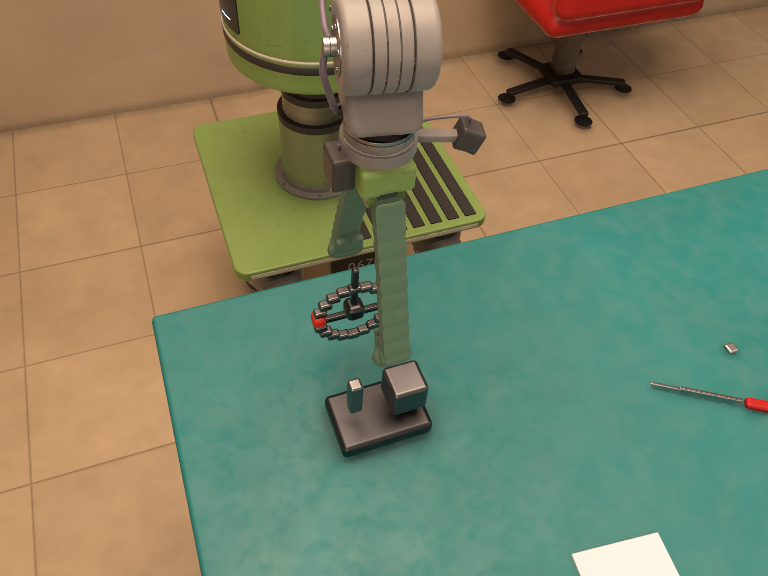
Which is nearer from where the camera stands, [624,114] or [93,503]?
[93,503]

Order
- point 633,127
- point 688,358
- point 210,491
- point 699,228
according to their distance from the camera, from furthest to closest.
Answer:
1. point 633,127
2. point 699,228
3. point 688,358
4. point 210,491

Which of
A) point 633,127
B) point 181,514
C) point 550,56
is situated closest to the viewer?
point 181,514

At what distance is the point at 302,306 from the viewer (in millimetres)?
1094

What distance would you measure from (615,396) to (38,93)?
2.234 m

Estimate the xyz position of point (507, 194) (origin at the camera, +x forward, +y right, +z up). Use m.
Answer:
(2.395, 0.424, 0.321)

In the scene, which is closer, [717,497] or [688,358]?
[717,497]

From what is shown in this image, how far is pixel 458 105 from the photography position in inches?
106.57

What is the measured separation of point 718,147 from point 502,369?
79.69 inches

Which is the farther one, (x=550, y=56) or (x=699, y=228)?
(x=550, y=56)

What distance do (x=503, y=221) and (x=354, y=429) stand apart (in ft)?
4.930

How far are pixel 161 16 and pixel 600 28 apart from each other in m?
1.473

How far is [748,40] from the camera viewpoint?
10.258 ft

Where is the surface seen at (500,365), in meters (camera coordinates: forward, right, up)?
(1.041, 0.174, -0.116)

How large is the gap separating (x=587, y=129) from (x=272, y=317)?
76.66 inches

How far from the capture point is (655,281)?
3.820 ft

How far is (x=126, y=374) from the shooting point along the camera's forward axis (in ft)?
6.118

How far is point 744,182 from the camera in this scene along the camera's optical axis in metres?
1.339

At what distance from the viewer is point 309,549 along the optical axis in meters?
0.855

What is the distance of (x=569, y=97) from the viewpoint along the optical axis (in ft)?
8.866

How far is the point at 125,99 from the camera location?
2543mm

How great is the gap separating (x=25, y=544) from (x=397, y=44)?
1538 millimetres

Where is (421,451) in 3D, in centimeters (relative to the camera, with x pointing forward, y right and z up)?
(94.6, 5.1, -22.2)
